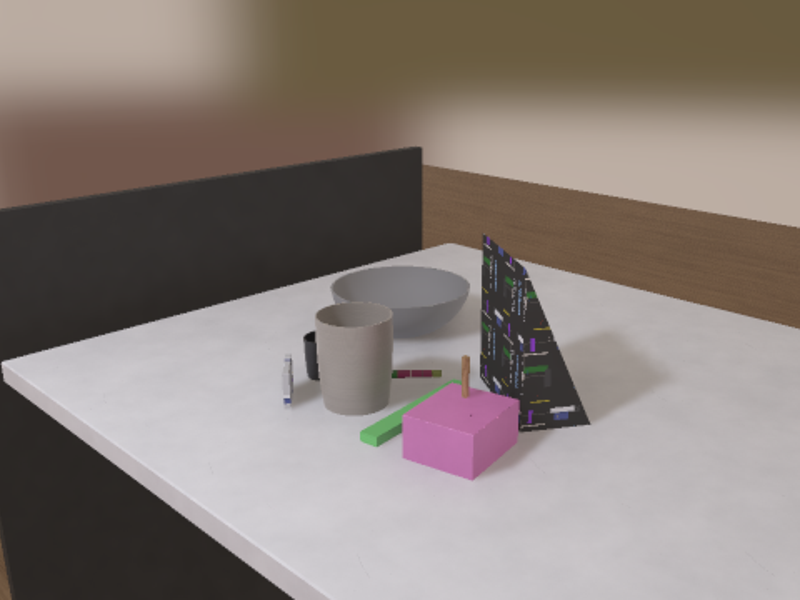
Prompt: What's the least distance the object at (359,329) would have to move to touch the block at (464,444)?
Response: 7.9cm

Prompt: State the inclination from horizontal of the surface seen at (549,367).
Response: 90°

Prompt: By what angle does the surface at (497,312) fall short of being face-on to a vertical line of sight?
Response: 90°

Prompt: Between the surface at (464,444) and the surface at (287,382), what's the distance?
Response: 24.8cm

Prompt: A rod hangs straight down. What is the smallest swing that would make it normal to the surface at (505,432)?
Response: 90°

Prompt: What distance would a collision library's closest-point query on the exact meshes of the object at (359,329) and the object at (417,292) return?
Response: 11.0cm

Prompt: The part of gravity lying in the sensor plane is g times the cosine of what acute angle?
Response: 19°

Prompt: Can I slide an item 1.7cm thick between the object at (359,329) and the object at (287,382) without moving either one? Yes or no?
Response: yes

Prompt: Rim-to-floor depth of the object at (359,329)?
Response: 10.0cm

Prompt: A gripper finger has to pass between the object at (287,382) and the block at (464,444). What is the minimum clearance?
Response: 17.3cm

